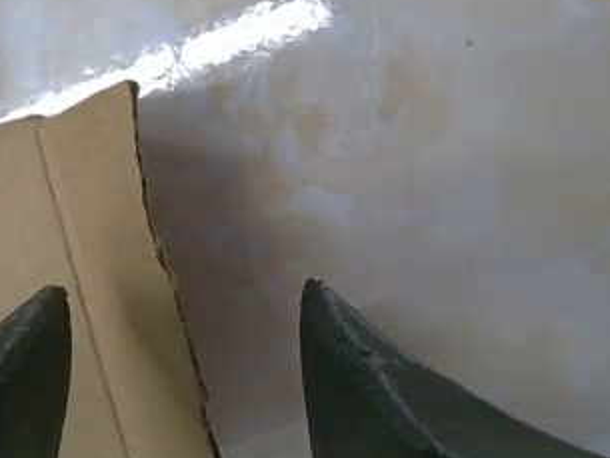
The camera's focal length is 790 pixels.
Which object has the greater depth, the surface at (161, 203) or the surface at (399, 379)?
[1] the surface at (399, 379) [2] the surface at (161, 203)
2

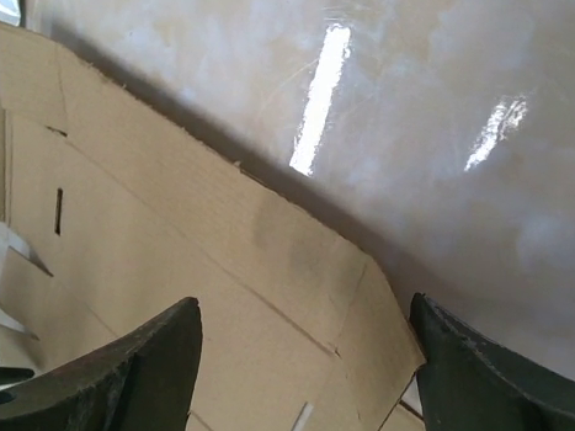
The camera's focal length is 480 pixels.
Which object has the greater depth, the surface at (324, 10) or the surface at (548, 240)?
[1] the surface at (324, 10) [2] the surface at (548, 240)
1

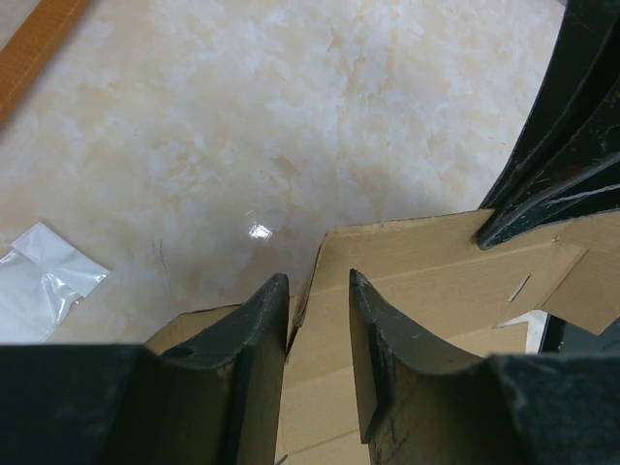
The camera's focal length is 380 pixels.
Which object has the greater depth, the surface at (255, 380) or the surface at (296, 288)?
[1] the surface at (296, 288) [2] the surface at (255, 380)
1

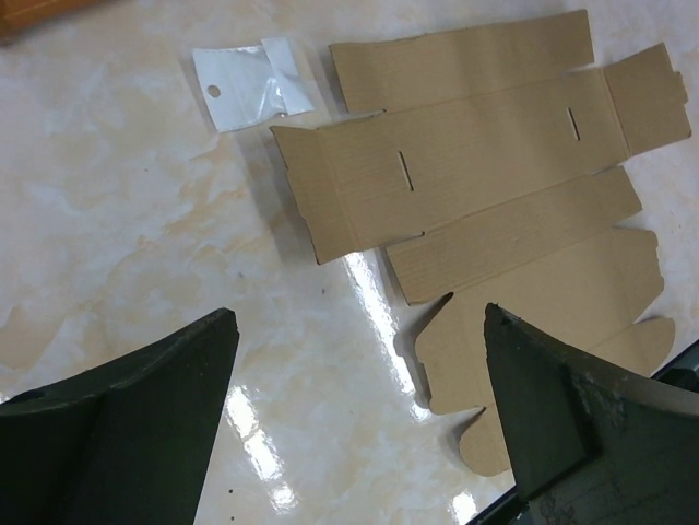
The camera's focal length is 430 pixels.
Which object has the greater depth, the surface at (620, 360) or the surface at (123, 82)?
[1] the surface at (123, 82) [2] the surface at (620, 360)
2

